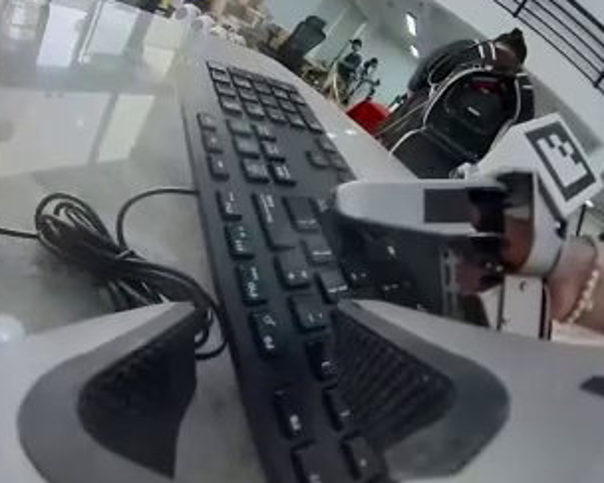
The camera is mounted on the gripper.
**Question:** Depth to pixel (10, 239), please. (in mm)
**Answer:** Approximately 93 mm.

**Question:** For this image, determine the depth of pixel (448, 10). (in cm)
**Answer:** Estimated at 314.4 cm.

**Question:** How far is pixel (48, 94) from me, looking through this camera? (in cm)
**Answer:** Roughly 14.6 cm.

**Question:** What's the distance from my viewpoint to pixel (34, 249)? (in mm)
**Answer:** 98 mm or so.

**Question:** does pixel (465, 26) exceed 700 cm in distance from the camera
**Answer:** no

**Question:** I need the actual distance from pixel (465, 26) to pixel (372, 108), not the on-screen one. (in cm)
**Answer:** Looks like 331.9 cm.

